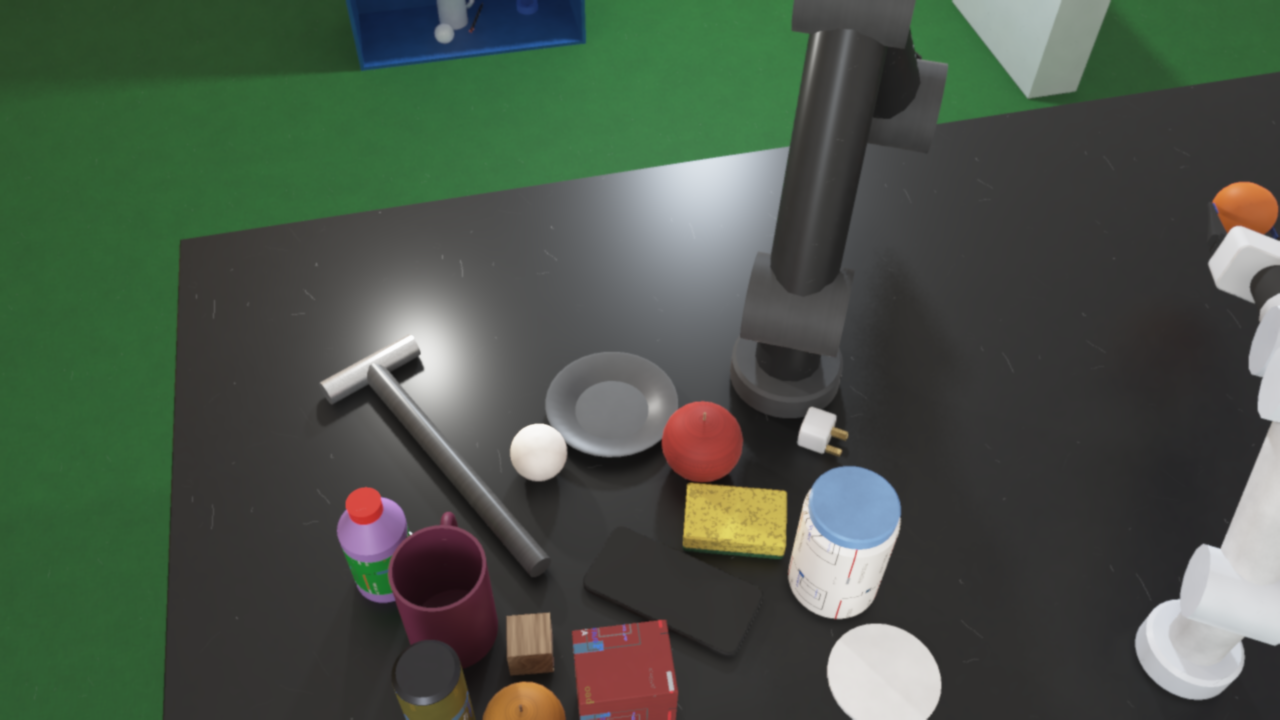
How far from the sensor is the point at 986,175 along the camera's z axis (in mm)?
1419

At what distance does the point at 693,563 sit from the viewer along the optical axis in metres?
1.04

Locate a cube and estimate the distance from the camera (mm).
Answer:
[529,644], 948 mm

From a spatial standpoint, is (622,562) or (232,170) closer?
(622,562)

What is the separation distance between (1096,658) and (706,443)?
40.5 cm

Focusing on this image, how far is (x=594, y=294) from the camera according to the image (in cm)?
127.3

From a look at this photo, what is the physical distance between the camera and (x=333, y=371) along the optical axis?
1.19 m

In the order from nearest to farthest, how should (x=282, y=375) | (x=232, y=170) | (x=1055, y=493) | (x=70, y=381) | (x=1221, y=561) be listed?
1. (x=1221, y=561)
2. (x=1055, y=493)
3. (x=282, y=375)
4. (x=70, y=381)
5. (x=232, y=170)

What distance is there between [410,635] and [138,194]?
171.5cm

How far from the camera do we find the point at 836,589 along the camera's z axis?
963 mm

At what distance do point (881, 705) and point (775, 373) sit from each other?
1.161ft

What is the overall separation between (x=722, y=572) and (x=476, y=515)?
0.820ft

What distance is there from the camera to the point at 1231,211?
1192 mm

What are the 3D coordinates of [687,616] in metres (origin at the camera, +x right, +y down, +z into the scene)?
(0.044, 0.237, 1.001)

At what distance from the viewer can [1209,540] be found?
1068mm

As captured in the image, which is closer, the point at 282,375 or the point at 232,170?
the point at 282,375

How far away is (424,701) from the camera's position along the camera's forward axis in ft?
2.69

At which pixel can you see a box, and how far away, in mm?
[625, 672], 848 mm

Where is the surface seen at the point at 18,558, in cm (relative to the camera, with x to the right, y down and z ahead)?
(-99.8, 31.9, 174.1)
